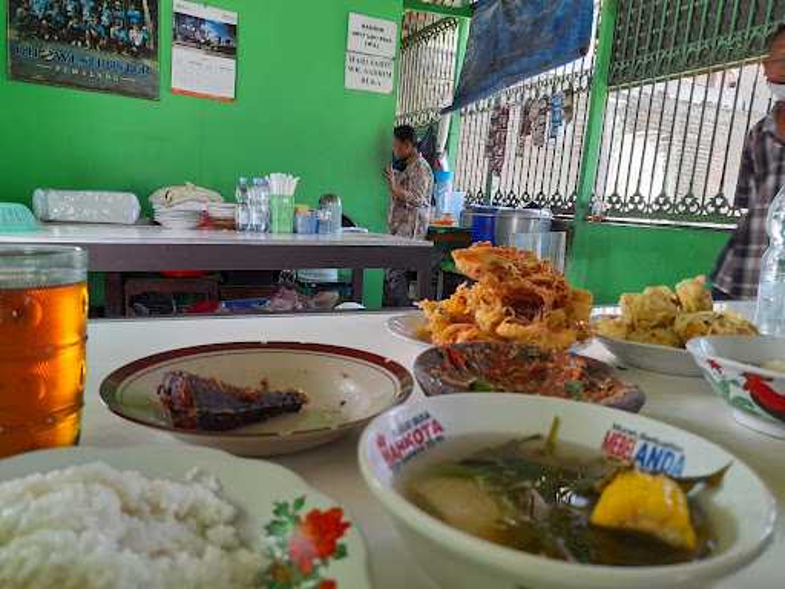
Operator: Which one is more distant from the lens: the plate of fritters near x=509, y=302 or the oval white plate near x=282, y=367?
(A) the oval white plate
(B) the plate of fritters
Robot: (B) the plate of fritters
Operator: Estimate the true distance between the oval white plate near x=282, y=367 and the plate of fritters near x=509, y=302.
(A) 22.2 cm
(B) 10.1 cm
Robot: (A) 22.2 cm
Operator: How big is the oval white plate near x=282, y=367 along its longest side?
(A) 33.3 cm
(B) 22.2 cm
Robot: (B) 22.2 cm
